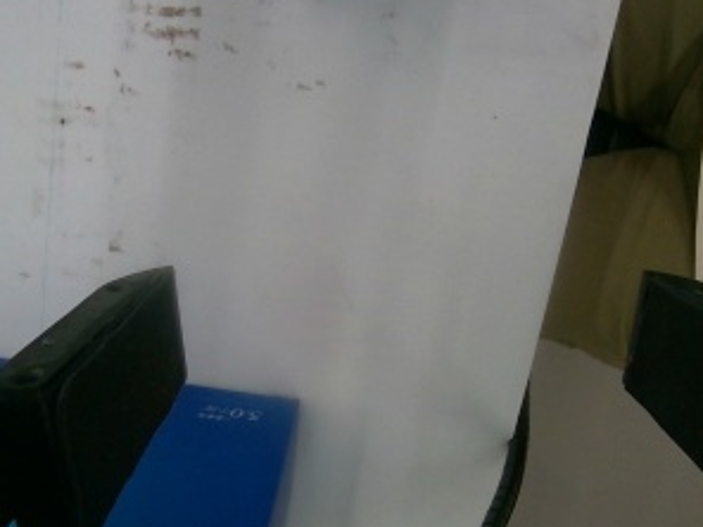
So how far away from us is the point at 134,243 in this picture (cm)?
30.1 cm
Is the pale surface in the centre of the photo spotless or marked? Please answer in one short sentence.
The pale surface is marked with brownish smudges.
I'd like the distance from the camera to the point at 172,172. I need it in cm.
29.3 cm
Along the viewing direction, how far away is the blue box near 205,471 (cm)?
24.3 cm
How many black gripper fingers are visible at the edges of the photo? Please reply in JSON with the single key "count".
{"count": 2}
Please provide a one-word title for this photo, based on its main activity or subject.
Gripper
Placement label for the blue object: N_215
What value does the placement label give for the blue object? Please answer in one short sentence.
The placement label gives the value N_215.
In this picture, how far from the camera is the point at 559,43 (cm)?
27.9 cm
